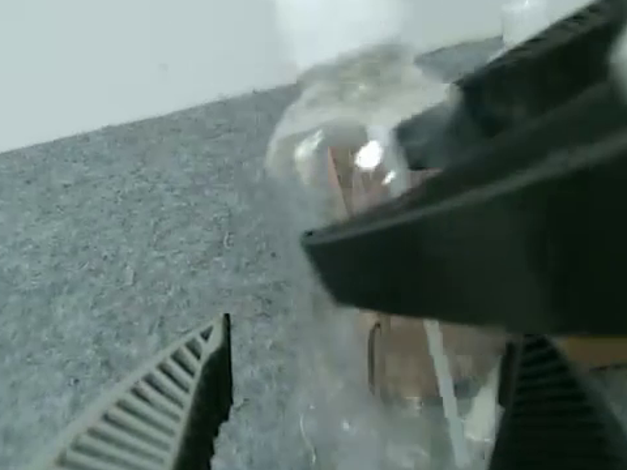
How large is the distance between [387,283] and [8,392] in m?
0.24

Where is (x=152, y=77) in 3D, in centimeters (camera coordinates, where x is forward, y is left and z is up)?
(45.1, 12.4, 12.1)

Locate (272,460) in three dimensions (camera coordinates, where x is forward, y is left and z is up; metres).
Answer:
(0.230, 0.016, -0.088)

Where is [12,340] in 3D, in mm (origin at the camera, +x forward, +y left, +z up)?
(280, 145, -51)

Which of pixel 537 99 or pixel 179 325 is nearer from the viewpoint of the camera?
pixel 537 99

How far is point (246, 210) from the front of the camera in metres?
0.33

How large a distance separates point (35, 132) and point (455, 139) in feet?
1.33

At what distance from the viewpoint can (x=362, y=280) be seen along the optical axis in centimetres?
9.0

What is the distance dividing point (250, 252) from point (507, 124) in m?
0.20

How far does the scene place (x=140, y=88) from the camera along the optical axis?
45.2 centimetres

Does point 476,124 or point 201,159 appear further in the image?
point 201,159

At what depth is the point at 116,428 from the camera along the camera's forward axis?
0.294ft

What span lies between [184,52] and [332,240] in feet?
1.31

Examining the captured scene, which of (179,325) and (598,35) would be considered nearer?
(598,35)

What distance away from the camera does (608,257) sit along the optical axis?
62mm

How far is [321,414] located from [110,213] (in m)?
0.18

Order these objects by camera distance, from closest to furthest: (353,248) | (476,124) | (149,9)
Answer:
(353,248)
(476,124)
(149,9)

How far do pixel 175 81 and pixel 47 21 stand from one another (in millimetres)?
97

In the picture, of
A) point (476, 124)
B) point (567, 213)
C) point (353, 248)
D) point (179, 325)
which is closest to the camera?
point (567, 213)

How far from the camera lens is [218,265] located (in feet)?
0.99

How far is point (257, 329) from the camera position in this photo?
0.27 meters

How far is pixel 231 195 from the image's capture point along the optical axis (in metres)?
0.35

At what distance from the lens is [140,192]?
35.8 centimetres
